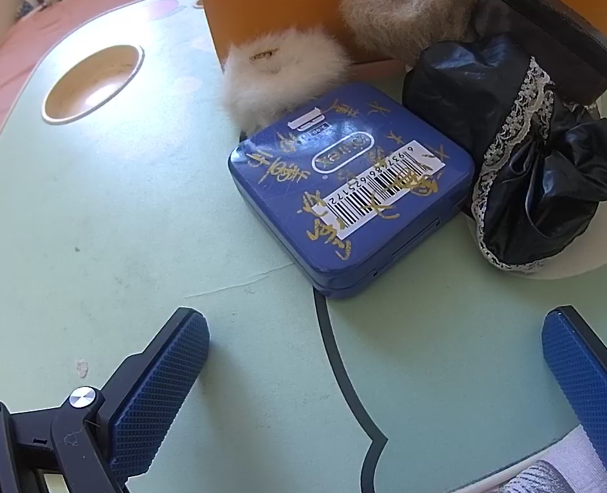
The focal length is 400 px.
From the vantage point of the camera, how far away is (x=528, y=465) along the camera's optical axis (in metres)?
0.084

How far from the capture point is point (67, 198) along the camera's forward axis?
0.539 feet

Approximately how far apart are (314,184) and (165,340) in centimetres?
6.2

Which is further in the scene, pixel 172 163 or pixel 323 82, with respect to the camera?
pixel 172 163

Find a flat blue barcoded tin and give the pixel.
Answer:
[350, 187]

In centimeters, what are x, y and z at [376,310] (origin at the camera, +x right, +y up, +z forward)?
(2.2, -2.0, 11.8)

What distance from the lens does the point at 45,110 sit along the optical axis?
0.682 feet

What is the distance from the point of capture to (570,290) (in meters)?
0.107

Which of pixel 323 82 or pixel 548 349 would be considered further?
pixel 323 82

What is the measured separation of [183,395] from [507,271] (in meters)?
0.105

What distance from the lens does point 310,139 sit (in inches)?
5.04

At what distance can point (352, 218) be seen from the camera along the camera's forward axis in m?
0.111

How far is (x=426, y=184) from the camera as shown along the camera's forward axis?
11.2cm

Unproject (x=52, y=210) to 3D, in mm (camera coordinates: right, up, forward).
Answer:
(-122, 13, 162)

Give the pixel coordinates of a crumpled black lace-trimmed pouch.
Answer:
(531, 159)

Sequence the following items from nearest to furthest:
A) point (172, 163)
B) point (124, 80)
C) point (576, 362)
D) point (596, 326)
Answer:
point (576, 362), point (596, 326), point (172, 163), point (124, 80)

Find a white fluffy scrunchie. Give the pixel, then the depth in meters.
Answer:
(281,72), 0.142 meters

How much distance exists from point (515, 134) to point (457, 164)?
0.068 ft

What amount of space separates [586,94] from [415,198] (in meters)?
0.076

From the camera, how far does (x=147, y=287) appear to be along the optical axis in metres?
0.134
